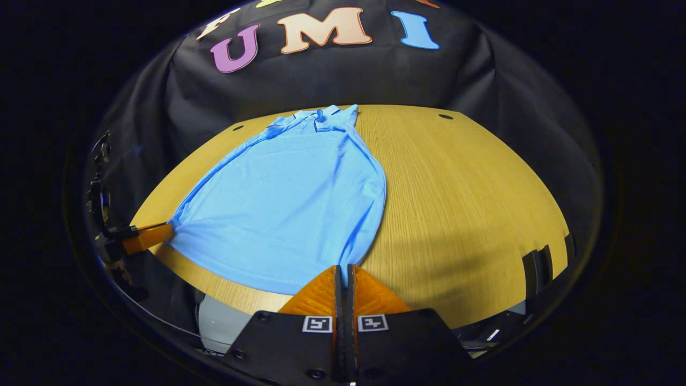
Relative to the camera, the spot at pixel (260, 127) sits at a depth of 0.531 meters.
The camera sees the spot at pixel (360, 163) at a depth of 0.281 meters.
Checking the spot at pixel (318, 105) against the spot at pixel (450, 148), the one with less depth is the spot at pixel (450, 148).
